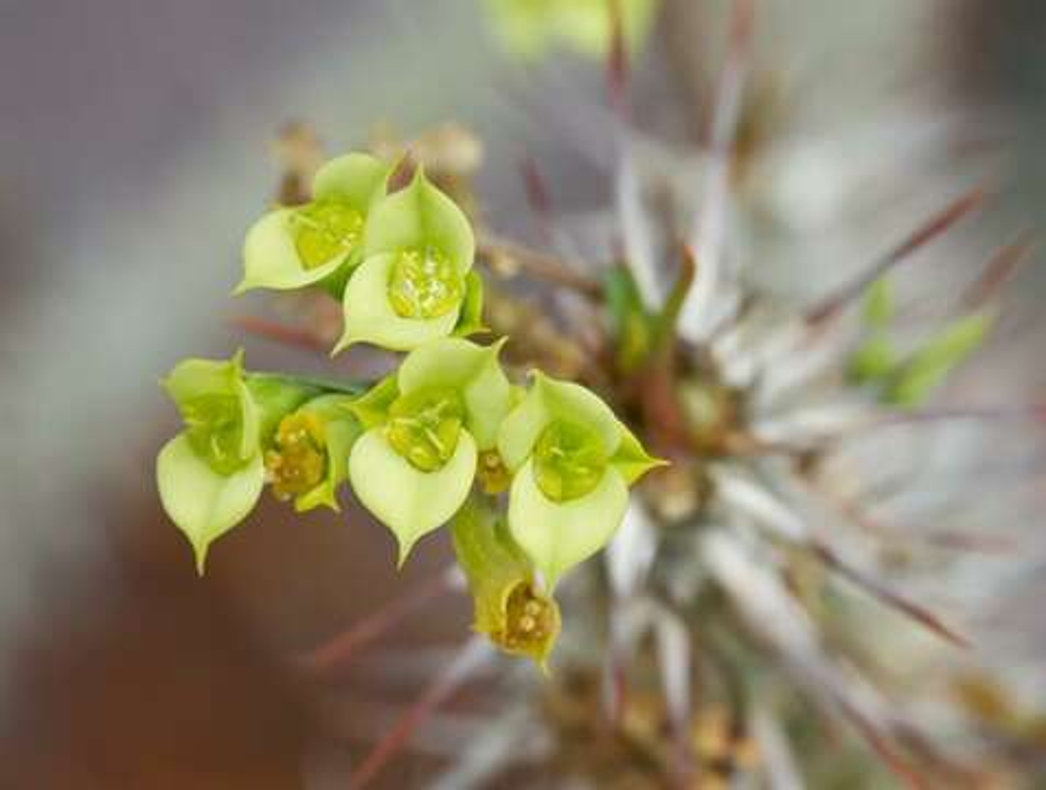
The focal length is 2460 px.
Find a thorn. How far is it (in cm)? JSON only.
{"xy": [897, 255], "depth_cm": 17.7}
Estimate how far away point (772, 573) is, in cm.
19.1
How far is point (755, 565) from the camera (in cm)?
18.9
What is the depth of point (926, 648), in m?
0.216
